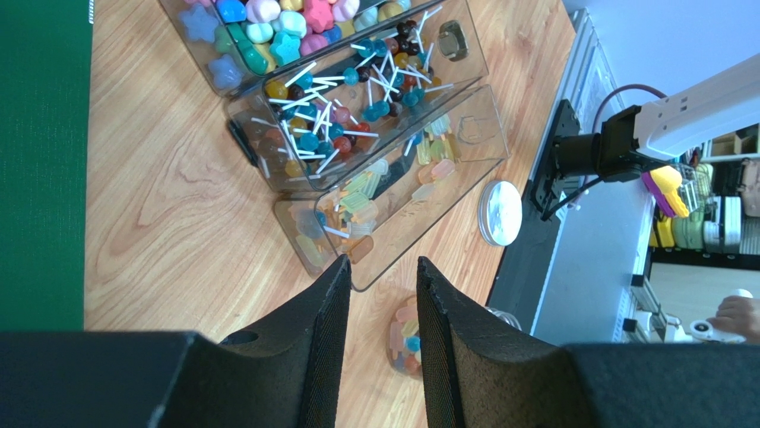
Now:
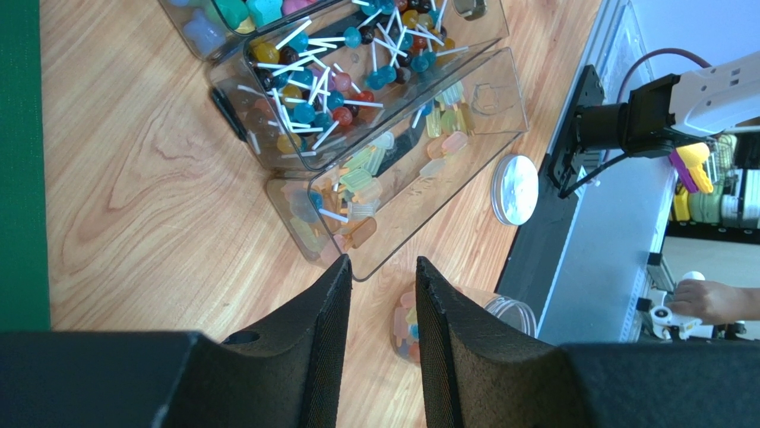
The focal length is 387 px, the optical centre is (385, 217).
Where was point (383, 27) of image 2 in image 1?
[378, 67]
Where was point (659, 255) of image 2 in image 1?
[642, 277]
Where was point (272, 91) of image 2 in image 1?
[282, 123]
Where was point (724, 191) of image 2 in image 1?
[705, 218]
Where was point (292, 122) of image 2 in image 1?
[298, 150]
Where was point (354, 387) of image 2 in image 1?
[353, 399]
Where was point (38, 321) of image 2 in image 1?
[72, 324]
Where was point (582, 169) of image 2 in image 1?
[562, 194]
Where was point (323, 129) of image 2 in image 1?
[325, 156]
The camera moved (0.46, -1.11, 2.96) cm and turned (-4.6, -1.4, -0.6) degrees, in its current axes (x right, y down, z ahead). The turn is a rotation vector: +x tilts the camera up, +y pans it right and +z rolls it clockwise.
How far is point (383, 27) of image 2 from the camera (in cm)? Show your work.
In image 1: (378, 67)
Lens distortion: small
Without the rotation = (378, 67) rotated by (4.6, 1.4, 0.6) degrees = (389, 30)
Parallax in x = 389 − 383 = 6 px, too small to triangulate
Estimated depth ≈ 31.1 cm
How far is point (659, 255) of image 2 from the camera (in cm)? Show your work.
In image 1: (642, 277)
Lens distortion: small
Without the rotation = (642, 277) rotated by (4.6, 1.4, 0.6) degrees = (653, 249)
Parallax in x = 653 − 659 = -6 px, too small to triangulate
Estimated depth ≈ 85.2 cm
